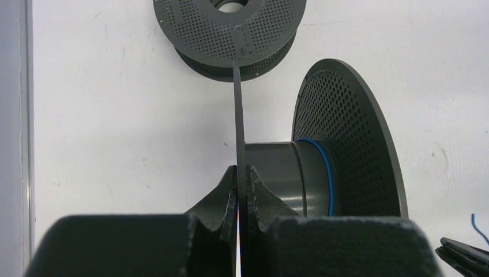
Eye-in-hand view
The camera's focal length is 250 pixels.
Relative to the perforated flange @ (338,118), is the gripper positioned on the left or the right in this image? left
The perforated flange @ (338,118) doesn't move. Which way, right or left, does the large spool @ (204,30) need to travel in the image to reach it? right
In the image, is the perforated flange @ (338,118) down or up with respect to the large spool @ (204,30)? down
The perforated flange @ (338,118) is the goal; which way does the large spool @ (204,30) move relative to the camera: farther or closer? closer
